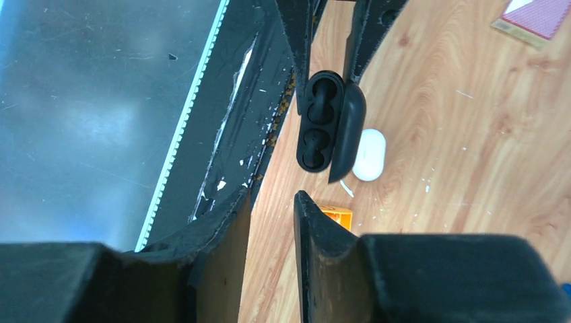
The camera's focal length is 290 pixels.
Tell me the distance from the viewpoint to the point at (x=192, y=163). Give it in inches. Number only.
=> 16.4
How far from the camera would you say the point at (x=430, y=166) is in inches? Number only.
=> 14.9
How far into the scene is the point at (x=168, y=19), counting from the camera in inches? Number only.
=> 16.4
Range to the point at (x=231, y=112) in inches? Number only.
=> 16.1
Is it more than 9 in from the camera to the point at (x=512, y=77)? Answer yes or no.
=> Yes
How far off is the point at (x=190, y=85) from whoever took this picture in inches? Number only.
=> 16.3
